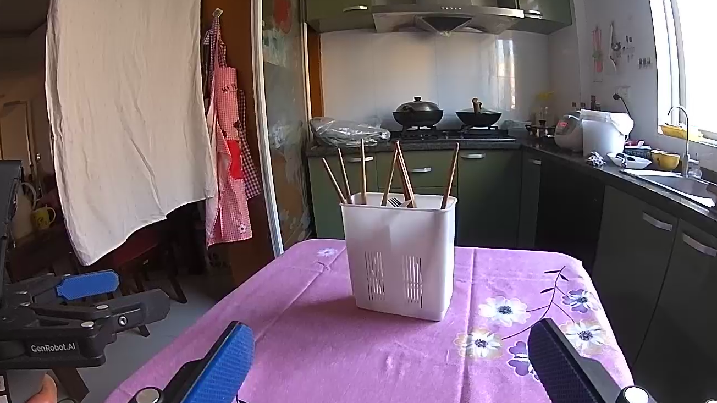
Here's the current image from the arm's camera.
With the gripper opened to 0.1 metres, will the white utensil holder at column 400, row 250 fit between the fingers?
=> no
